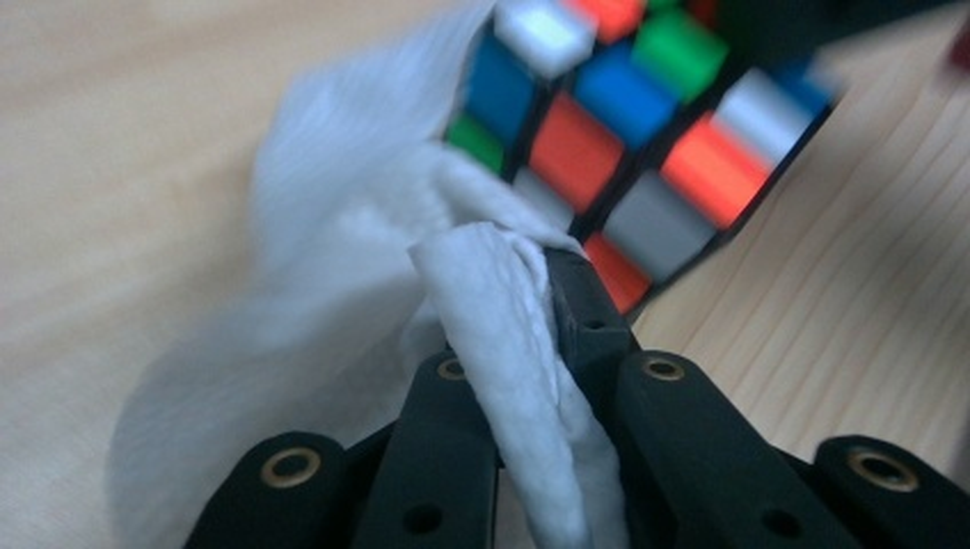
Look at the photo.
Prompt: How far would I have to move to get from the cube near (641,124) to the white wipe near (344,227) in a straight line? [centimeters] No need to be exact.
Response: 6 cm.

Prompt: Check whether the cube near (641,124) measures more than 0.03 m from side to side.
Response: No.

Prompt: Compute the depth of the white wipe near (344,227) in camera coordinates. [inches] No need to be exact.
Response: 4 in.

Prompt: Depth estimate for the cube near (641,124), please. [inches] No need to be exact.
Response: 3 in.

